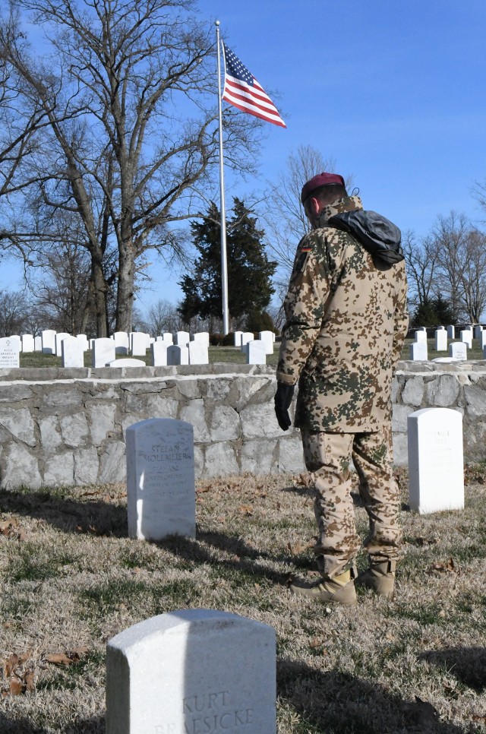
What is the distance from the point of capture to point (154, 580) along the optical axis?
14.0 feet

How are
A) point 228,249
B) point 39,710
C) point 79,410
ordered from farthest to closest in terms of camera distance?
point 228,249
point 79,410
point 39,710

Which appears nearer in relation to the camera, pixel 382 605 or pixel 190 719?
pixel 190 719

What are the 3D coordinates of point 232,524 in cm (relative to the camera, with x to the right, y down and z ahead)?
(-7, 111, 566)

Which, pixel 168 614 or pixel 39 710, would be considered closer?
pixel 168 614

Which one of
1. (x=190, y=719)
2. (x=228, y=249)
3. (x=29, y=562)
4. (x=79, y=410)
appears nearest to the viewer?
(x=190, y=719)

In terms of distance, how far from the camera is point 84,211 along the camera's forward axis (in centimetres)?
3152

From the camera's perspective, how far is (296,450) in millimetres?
7895

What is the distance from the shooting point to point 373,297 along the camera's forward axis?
374cm

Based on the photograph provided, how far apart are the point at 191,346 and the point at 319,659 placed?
1370 centimetres

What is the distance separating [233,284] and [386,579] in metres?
41.5

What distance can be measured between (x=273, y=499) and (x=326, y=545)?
9.17 ft

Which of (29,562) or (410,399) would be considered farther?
(410,399)

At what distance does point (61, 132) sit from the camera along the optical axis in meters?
29.8

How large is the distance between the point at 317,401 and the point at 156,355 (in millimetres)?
14676

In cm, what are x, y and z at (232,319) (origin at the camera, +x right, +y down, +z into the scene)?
(-62, -286, 4831)

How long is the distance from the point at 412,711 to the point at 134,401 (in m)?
4.99

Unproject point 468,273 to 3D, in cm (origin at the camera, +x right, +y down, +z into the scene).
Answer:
(1609, -663, 5709)

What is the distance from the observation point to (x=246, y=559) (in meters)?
4.70

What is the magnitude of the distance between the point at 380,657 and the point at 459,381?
5551mm

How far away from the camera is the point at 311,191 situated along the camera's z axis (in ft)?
12.8

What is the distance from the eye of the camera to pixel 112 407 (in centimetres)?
732

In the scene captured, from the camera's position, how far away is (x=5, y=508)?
6156mm
